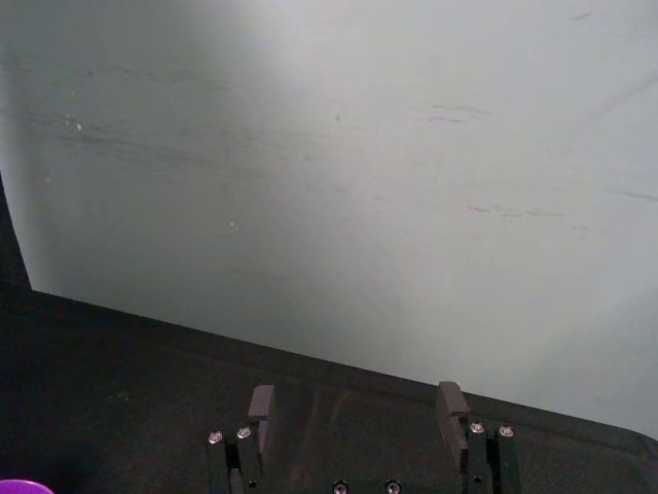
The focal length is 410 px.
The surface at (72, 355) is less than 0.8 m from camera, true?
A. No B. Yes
B.
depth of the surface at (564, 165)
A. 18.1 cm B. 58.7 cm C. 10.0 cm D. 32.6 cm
B.
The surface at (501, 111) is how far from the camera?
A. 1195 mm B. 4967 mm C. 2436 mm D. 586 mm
D.
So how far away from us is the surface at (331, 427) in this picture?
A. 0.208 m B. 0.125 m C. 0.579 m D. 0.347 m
D.
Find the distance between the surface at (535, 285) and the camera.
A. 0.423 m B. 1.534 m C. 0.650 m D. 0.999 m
C.
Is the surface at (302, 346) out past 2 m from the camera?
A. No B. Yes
A.
